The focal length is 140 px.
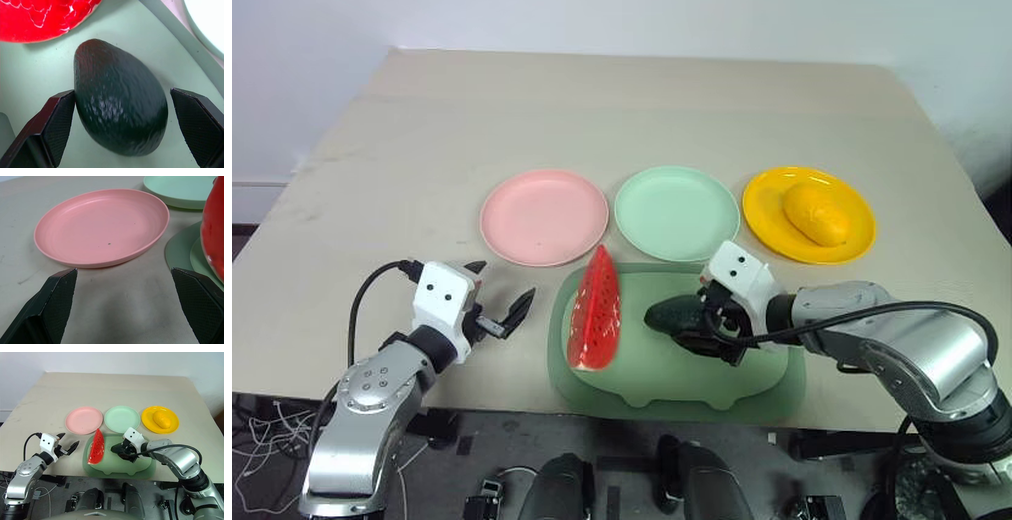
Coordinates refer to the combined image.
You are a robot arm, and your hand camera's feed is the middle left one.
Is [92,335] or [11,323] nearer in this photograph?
[11,323]

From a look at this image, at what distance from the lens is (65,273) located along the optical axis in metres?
0.09

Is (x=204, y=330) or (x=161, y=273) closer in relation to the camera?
(x=204, y=330)

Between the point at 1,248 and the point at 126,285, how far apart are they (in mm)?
220

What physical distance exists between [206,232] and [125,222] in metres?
0.12

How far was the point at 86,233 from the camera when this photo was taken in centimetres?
21.8

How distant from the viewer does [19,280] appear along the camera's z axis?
17.1 cm

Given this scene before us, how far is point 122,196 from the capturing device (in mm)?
262

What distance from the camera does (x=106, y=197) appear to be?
0.899 feet

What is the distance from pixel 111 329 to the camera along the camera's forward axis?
0.395 ft

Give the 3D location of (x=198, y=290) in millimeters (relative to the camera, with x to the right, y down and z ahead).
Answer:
(45, 16, 70)

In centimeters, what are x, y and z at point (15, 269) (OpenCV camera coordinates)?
(-13.3, 1.3, 18.8)

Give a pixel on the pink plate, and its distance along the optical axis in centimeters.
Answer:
(101, 228), 22.2 centimeters

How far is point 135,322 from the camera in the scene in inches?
4.83

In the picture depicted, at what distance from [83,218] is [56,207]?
5.0 centimetres

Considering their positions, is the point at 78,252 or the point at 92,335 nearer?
the point at 92,335

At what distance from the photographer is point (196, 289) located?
0.07 meters

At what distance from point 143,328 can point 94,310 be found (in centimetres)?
4.8
